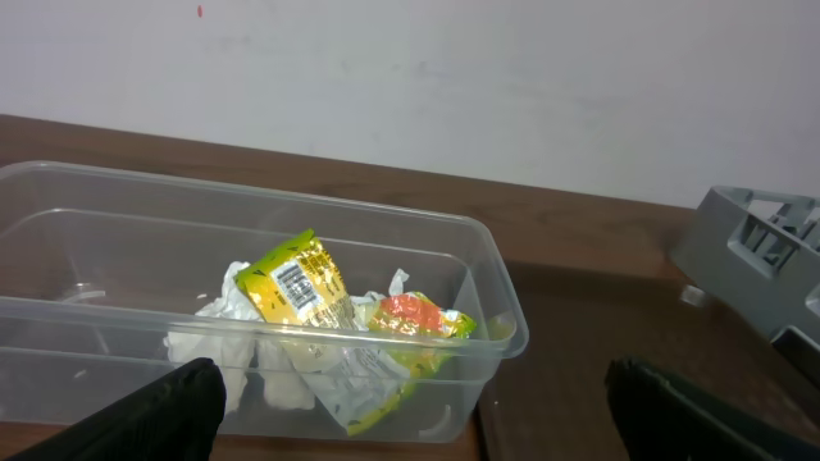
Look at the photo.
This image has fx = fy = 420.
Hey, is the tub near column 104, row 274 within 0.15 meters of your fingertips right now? no
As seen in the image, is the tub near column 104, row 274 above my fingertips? yes
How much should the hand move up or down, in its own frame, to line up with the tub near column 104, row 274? 0.095 meters down
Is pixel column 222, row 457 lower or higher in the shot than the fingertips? lower
